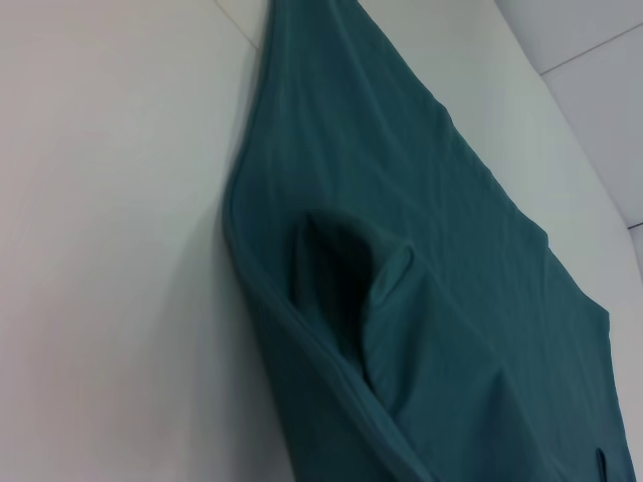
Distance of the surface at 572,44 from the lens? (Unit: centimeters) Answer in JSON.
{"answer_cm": 86.9}
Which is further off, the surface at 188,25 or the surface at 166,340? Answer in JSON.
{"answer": "surface at 188,25"}
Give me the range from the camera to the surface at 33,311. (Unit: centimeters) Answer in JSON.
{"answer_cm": 16.6}
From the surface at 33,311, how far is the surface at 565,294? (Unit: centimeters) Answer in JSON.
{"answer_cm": 54.0}
